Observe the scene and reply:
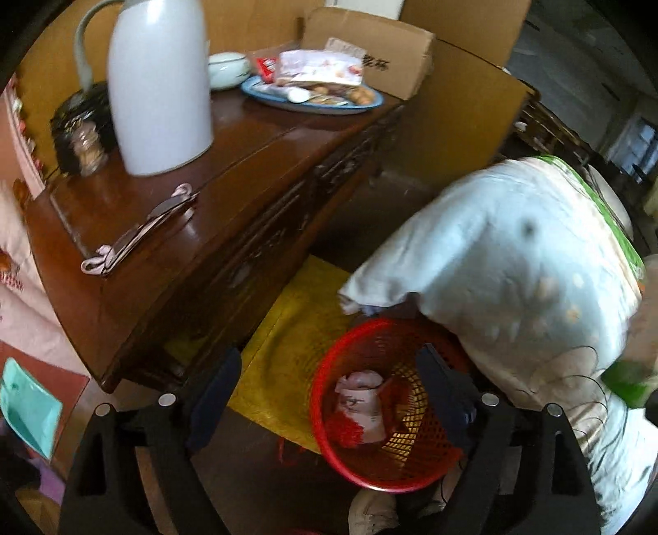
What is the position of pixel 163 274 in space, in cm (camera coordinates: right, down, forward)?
(-14.5, -0.4, 18.5)

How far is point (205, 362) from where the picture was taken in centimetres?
33.0

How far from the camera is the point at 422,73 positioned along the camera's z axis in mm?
562

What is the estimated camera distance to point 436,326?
30.6 cm

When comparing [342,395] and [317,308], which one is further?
[317,308]

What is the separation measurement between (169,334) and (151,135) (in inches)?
9.10

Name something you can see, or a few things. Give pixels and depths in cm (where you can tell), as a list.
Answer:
- white thermos jug (161,87)
- blue plate (312,107): 38.3 cm
- small pale bowl (228,68)
- dark wooden counter (230,165): 27.6 cm
- red basket (329,449): 20.6 cm
- crumpled white-and-red wrapper (362,405): 30.9 cm

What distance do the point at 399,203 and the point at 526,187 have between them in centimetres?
82.1

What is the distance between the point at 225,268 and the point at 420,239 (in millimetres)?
211

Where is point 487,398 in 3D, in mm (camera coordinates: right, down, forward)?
(54, 41, 68)

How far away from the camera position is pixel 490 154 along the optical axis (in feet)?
2.518

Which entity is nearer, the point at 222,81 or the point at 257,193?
the point at 257,193

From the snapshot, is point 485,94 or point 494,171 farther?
point 485,94

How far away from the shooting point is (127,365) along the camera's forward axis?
154 mm

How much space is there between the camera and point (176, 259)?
0.196 m

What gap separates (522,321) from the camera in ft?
0.580

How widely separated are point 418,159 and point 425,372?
106.4 centimetres

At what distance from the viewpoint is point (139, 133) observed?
196mm
